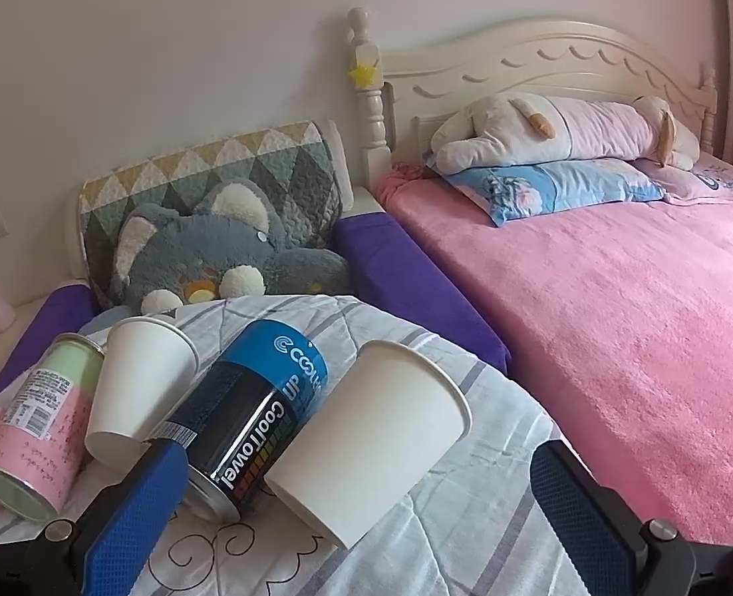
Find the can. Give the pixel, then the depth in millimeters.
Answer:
(258, 416), 197 millimeters

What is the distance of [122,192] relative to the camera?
2.842ft

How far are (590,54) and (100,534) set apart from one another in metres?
1.603

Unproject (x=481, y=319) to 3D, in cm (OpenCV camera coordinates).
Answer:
(16.7, 3.0, 57.9)

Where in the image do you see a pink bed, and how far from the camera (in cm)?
(697, 351), 44.8 cm

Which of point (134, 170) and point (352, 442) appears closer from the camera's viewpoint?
point (352, 442)

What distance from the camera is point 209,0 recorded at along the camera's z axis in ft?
2.685

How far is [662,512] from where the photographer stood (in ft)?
0.963

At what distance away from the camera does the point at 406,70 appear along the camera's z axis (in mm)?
1010

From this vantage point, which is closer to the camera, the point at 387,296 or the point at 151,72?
the point at 387,296

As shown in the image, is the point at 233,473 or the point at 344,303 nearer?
the point at 233,473

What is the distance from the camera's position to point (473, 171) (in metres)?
0.945

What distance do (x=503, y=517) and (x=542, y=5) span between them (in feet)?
4.850

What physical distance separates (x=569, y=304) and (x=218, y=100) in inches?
38.17

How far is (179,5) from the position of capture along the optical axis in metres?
0.800

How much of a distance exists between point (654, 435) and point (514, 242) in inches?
18.78

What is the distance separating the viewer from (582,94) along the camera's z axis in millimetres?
1150

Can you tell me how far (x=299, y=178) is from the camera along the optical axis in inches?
36.93

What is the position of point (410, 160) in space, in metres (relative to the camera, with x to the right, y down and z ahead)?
(0.129, -0.401, 1.150)
